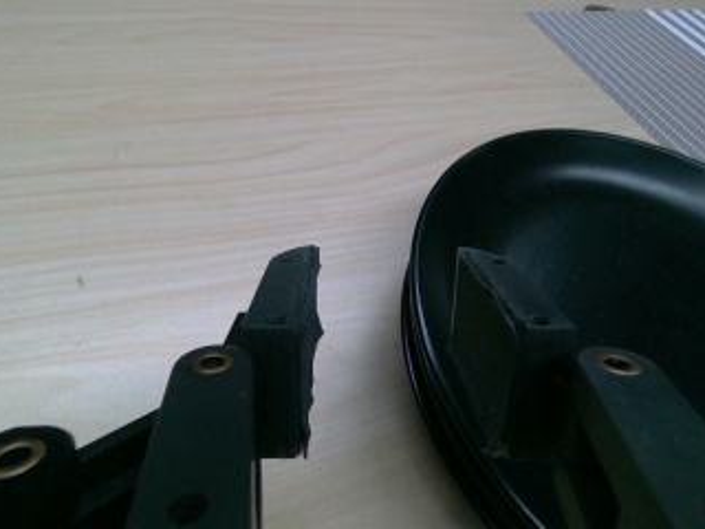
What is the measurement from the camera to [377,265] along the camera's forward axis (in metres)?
0.23

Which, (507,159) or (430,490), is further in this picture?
(507,159)

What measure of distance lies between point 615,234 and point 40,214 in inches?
10.61

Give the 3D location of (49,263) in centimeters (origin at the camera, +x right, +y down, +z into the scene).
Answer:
(-12.9, 0.0, 20.1)

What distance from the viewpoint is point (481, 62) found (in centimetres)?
36.5

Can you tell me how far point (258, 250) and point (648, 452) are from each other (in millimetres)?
190

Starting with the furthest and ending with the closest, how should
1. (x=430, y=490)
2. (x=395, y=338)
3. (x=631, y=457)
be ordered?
(x=395, y=338), (x=430, y=490), (x=631, y=457)

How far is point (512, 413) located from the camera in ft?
0.25

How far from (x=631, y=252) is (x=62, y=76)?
1.057 feet

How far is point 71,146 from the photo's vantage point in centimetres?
24.4

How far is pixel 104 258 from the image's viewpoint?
0.21m

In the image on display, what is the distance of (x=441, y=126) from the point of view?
1.005ft

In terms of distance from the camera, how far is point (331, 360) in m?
0.20

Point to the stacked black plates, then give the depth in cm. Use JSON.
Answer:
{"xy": [642, 298], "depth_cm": 21.6}

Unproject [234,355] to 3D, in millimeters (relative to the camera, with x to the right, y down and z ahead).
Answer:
(-18, 14, 73)

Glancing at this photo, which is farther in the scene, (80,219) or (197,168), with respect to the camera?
(197,168)

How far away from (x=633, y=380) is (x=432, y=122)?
266 mm

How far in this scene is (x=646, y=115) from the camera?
1.170 feet
